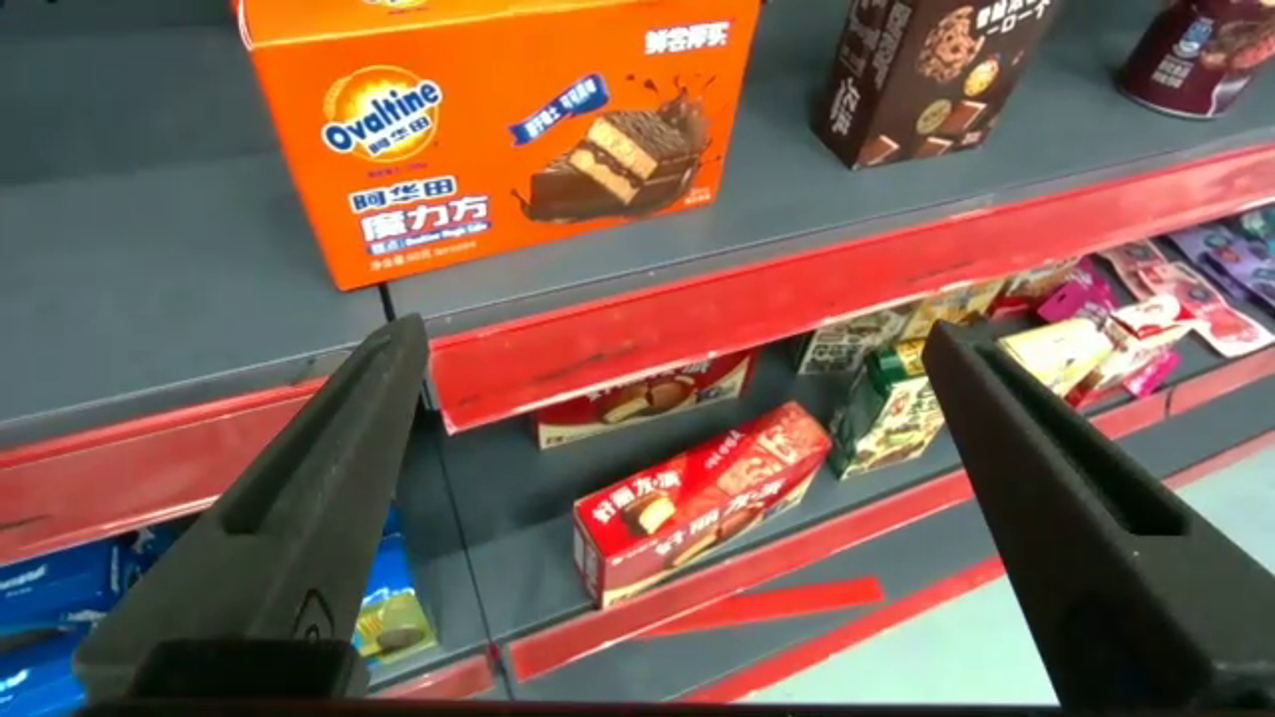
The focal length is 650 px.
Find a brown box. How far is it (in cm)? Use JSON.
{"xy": [931, 52], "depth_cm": 29.2}
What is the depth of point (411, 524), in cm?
60.2
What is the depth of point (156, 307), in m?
0.243
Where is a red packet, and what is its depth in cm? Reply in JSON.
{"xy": [1232, 331], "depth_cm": 73.7}
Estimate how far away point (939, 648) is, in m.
1.195
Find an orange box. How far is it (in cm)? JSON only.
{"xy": [499, 126], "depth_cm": 23.1}
